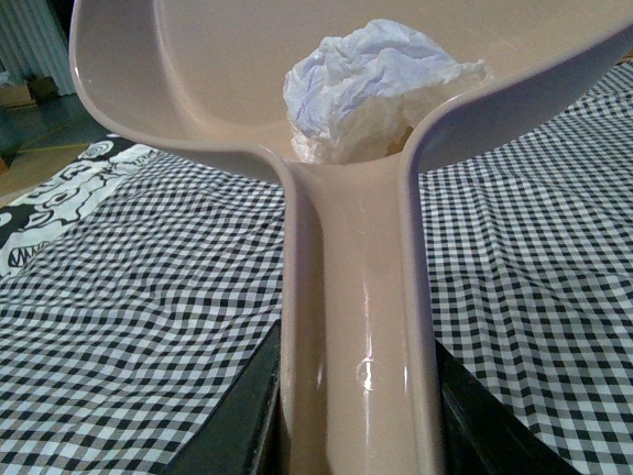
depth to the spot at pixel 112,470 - 34.7 cm
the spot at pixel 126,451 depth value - 36.2 cm
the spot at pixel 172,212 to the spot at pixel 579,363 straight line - 60.8 cm
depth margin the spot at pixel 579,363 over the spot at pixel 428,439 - 38.3 cm
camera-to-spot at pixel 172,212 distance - 73.1 cm
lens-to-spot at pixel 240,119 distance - 19.6 cm
